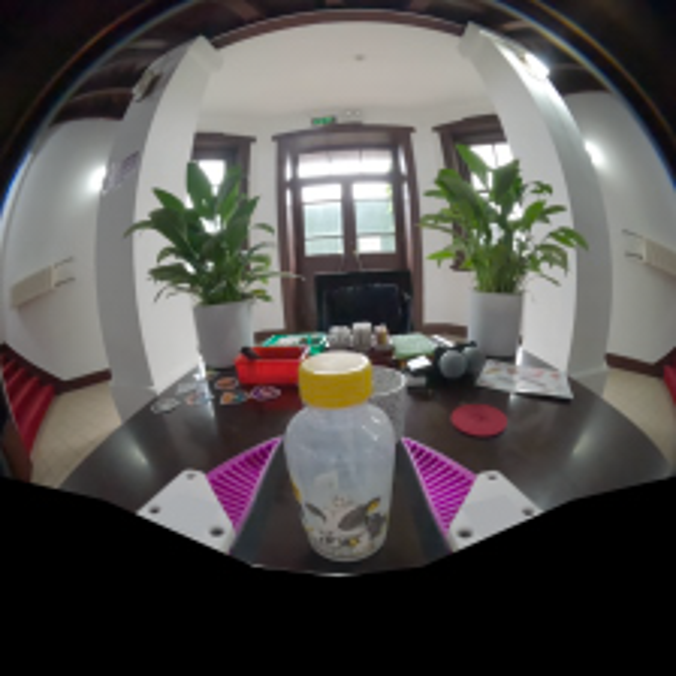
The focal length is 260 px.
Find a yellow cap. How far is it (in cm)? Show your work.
Pixel: (330, 378)
Edges: (300, 378), (369, 378)
Size in pixels = 369 − 300 = 69 px
True size ≈ 3.6 cm
Depth = focal length × true size / size in pixels = 260 × 3.6 / 69 = 13.6 cm
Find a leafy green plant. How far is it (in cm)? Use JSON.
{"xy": [215, 264], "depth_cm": 54.0}
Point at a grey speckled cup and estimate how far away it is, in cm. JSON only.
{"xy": [387, 396], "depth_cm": 28.2}
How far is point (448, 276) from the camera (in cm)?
314.7
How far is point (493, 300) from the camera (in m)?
0.527
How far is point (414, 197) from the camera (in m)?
2.900
